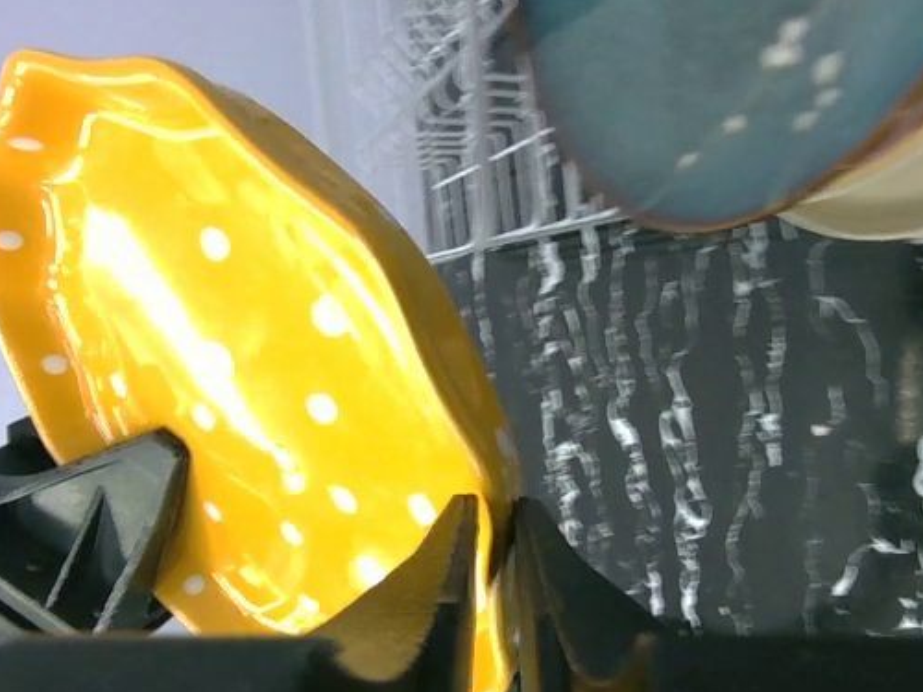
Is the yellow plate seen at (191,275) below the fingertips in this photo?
No.

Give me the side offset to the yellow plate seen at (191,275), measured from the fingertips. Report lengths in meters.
Left: 0.079m.

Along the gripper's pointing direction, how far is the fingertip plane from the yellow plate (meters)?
0.066m.

